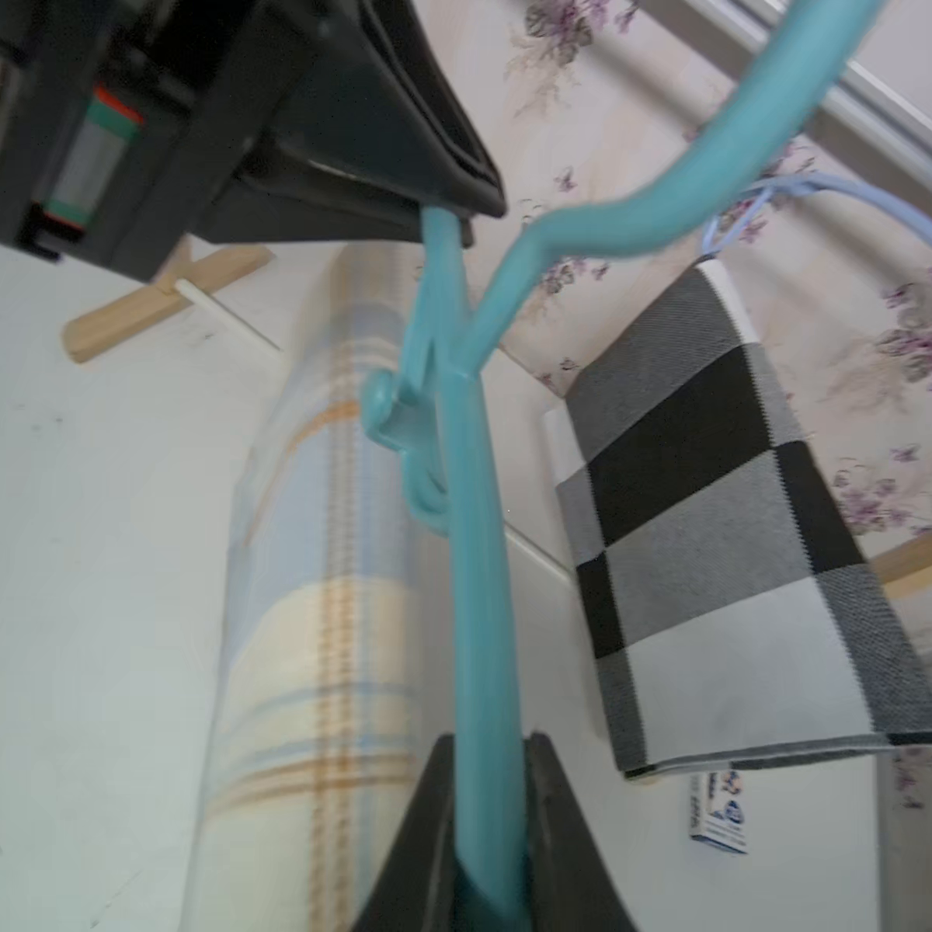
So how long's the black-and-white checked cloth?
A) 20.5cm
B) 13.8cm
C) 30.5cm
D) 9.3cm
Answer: C)
